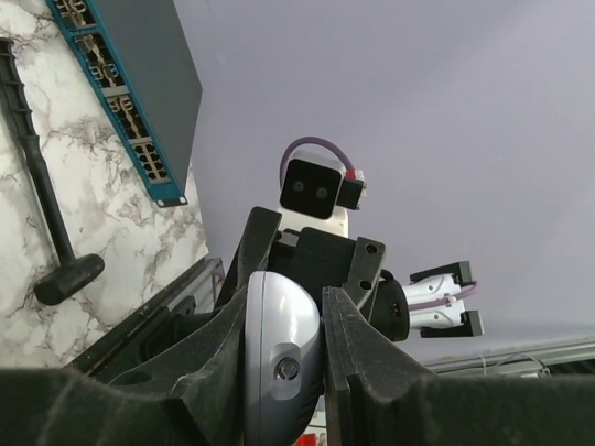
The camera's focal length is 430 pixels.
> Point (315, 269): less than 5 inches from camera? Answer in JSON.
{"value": false}
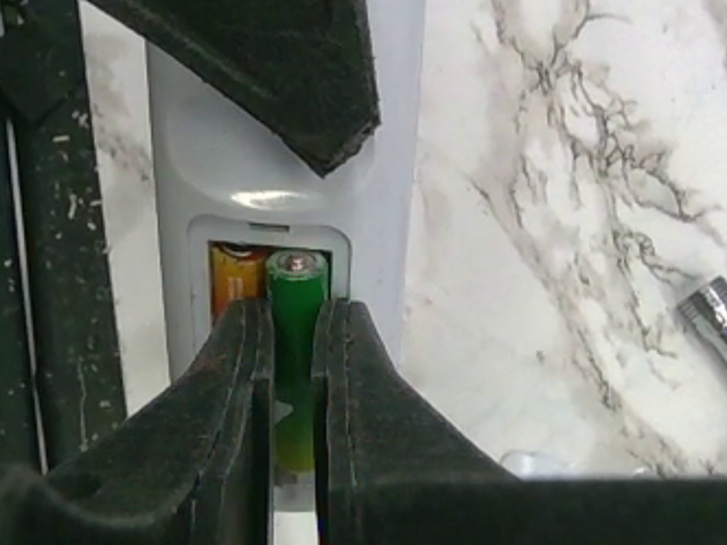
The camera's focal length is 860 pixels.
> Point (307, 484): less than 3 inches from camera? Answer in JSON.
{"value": false}
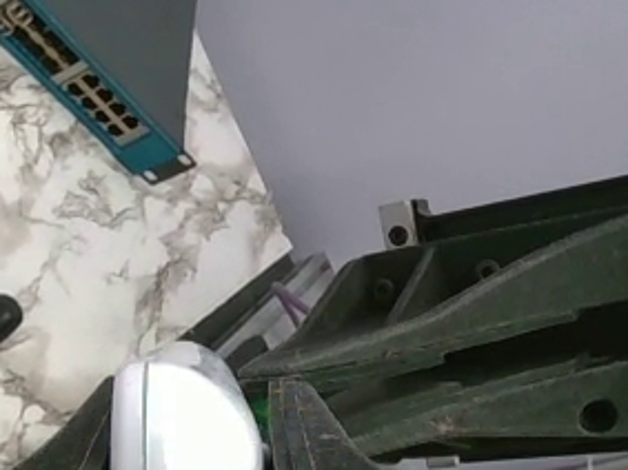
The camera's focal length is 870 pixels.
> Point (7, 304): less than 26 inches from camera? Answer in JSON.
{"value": true}
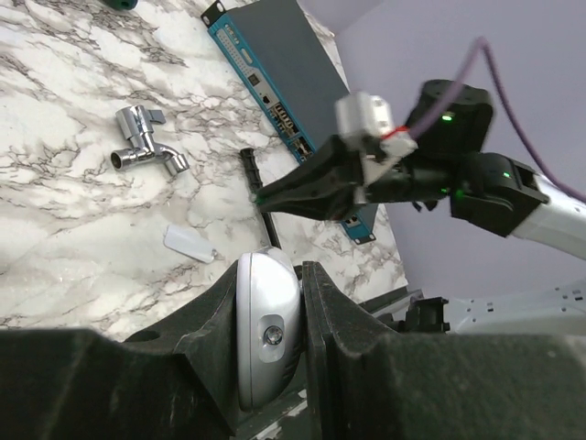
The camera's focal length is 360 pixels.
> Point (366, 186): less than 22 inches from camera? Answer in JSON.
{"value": true}
